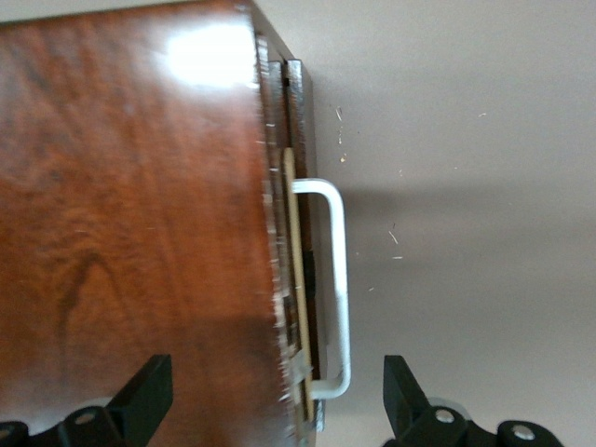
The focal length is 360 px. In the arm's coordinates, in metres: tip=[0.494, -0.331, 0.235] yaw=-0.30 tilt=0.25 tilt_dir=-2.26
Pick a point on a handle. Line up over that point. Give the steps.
Handle: at (340, 278)
Spot straight below the gripper: (287, 321)
Offset right in the picture ~ 0.028 m
Offset up in the picture ~ -0.001 m
Picture right, in the arm's axes = (cos(yaw), sin(yaw)) = (cos(-0.30), sin(-0.30)) = (0.955, -0.296)
Picture up, in the arm's axes = (-sin(yaw), cos(yaw)) = (0.296, 0.955)
Move = offset right * picture right + offset up * picture up = 0.028 * (0.955, -0.296) + (-0.001) * (0.296, 0.955) = (0.026, -0.009) m
Target = tip + move = (0.494, -0.331) + (0.026, -0.009) = (0.520, -0.340) m
Distance to move = sqrt(0.026**2 + (-0.009)**2) = 0.028 m
Lined up already (within 0.02 m)? 0.028 >= 0.02, so no
